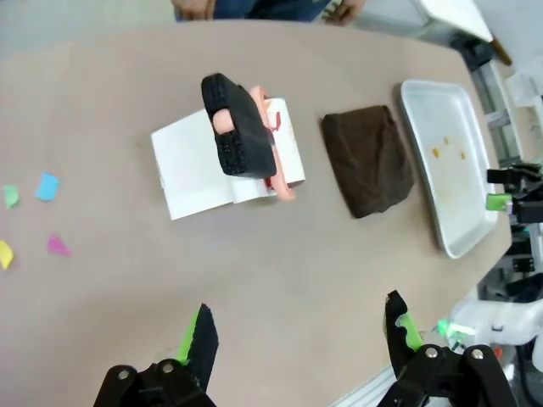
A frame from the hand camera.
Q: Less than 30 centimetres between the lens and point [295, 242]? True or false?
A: False.
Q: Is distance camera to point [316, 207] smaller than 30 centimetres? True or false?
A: False.
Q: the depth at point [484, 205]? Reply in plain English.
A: Point [484, 205] has a depth from the camera of 64.9 centimetres.
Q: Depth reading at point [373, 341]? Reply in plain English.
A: Measured from the camera, point [373, 341] is 44.4 centimetres away.
